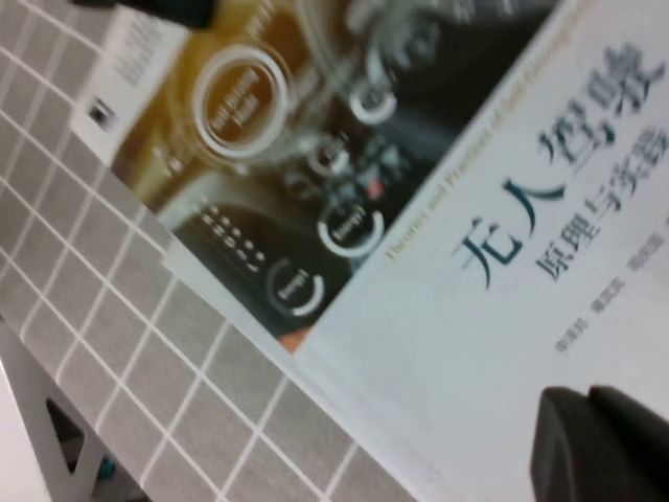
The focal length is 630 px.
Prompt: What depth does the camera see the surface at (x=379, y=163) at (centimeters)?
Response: 23.9 cm

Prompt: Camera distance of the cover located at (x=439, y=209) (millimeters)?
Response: 224 mm

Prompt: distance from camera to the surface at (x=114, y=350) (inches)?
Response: 15.2 in

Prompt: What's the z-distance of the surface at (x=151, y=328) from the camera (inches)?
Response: 14.6 in

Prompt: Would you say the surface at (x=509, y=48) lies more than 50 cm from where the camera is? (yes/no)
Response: No

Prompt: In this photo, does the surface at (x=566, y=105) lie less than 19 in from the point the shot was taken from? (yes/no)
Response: Yes

